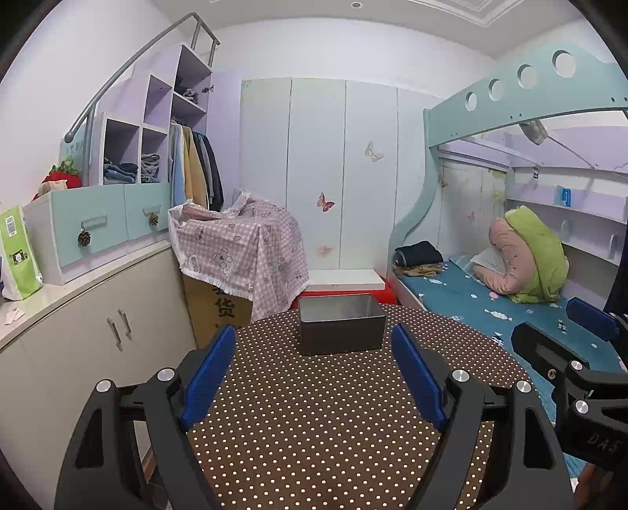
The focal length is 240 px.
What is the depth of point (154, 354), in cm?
80.9
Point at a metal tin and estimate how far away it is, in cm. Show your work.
Position in the image: (349, 323)
Edge pixels: (299, 326), (385, 321)
Span in pixels = √((385 − 299)² + (326 − 321)²) = 86 px
Real span ≈ 14.4 cm
Depth = focal length × real span ÷ span in pixels = 240 × 14.4 ÷ 86 = 40.2 cm
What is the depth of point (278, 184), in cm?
168.0
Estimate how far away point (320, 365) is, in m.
0.370
